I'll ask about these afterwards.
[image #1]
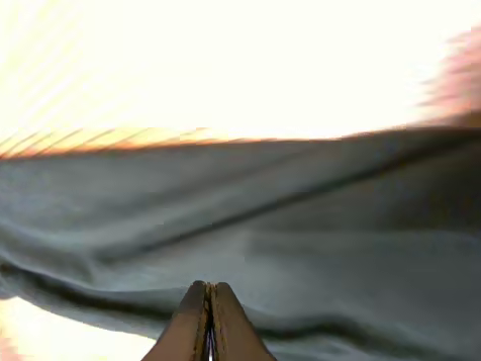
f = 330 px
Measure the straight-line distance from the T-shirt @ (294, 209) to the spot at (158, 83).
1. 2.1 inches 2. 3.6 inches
2

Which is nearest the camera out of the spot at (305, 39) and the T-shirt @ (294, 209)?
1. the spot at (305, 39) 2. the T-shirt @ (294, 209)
1

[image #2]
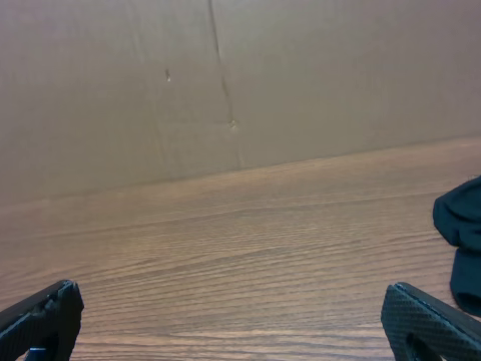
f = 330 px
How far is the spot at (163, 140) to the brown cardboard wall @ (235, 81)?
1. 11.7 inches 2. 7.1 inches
2

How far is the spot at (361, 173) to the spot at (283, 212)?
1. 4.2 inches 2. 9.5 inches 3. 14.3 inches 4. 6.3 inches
4

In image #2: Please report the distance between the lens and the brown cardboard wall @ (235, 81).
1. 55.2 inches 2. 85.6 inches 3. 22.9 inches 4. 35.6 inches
3

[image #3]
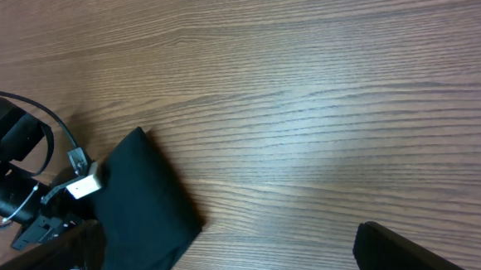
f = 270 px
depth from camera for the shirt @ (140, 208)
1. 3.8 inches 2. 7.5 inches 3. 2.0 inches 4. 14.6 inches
4

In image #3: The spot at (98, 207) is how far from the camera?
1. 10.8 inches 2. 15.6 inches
2

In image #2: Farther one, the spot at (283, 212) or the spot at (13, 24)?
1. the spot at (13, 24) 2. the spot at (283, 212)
1

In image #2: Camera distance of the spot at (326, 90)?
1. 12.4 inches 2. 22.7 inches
2

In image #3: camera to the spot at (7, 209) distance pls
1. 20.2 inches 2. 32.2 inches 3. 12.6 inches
3

